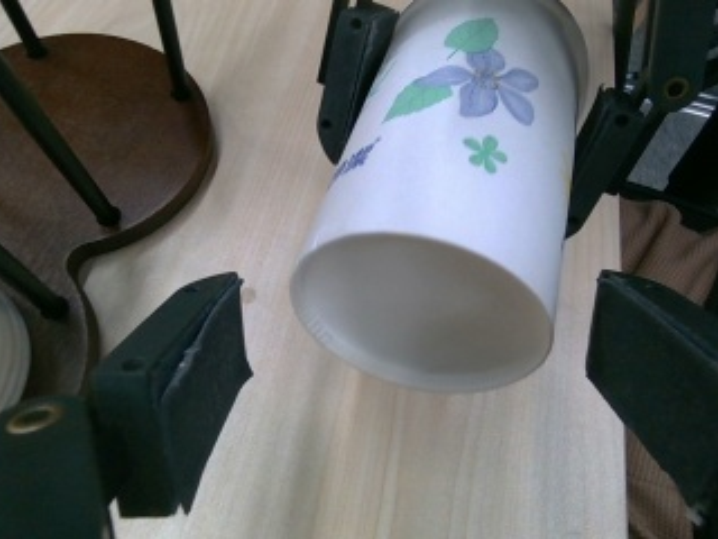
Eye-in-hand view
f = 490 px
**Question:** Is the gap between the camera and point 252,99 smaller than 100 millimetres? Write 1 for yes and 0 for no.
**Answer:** 0

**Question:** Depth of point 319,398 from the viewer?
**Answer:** about 173 millimetres

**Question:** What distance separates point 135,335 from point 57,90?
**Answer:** about 179 millimetres

